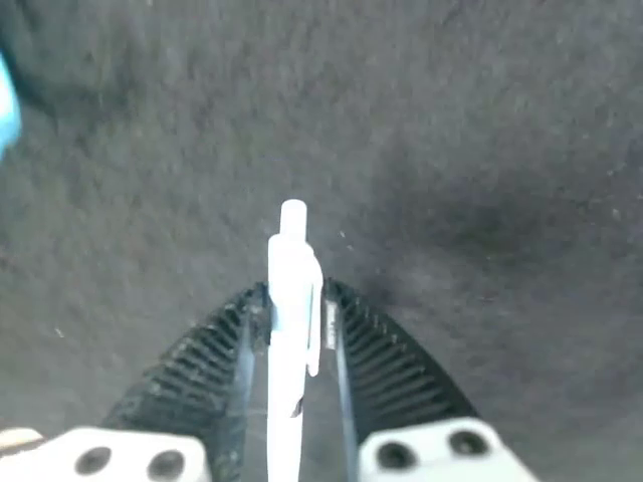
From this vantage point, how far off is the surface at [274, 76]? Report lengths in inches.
4.9 inches
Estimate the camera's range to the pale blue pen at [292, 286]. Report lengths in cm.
12.9 centimetres
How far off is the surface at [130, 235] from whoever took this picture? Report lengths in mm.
158 millimetres
